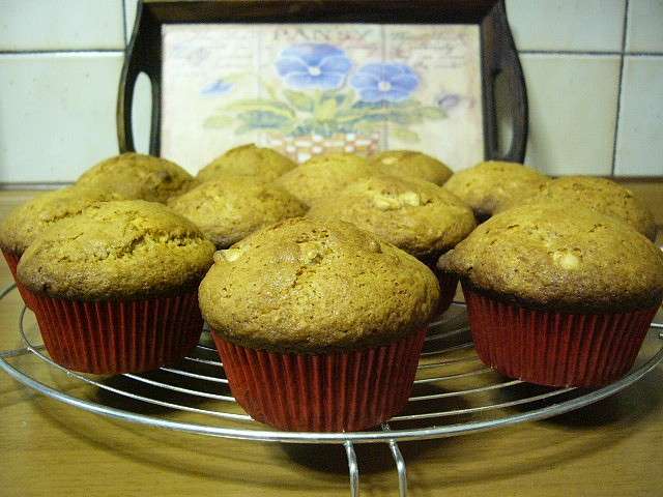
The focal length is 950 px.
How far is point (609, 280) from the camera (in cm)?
32.1
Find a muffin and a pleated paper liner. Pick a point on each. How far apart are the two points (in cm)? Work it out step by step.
Muffin: at (318, 323), depth ≈ 30.2 cm
Pleated paper liner: at (322, 384), depth ≈ 30.9 cm
Offset in the image plane ≈ 2.0 cm
Depth offset = 30.9 − 30.2 = 0.7 cm
Distance = √(offset in the image plane² + depth offset²) = √(2.0² + 0.7²) = 2.1 cm
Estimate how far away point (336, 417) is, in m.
0.313
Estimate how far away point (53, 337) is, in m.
0.343
